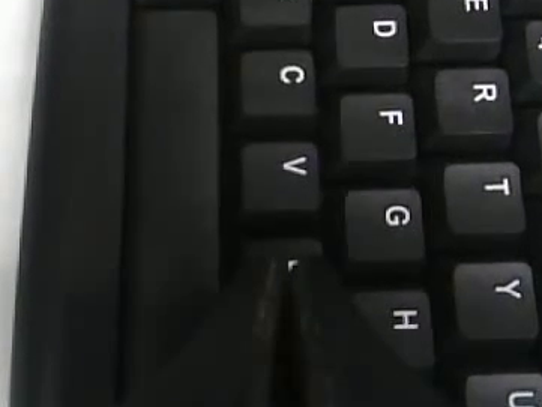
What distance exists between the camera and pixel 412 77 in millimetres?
147

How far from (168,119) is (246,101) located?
0.62 inches

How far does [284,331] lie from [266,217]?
4.0cm

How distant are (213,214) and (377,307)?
35mm

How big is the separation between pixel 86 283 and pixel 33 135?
1.34 inches

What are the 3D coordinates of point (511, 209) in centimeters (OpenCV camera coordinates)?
(4.5, 0.1, 14.0)

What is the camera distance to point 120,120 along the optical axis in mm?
146

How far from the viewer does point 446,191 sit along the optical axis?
5.54 inches

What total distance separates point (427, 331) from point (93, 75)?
0.268ft

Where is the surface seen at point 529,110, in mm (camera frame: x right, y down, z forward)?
(51, -18, 145)

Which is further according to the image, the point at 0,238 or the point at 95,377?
the point at 0,238

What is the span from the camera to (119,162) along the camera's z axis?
14.5cm

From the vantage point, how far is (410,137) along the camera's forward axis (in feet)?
0.469

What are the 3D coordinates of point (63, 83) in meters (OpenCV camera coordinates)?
(-0.042, -0.025, 0.150)

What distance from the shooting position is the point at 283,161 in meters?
0.142

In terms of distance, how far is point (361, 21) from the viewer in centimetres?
14.8

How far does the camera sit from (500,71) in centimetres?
14.6

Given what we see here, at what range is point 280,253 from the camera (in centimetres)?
13.9
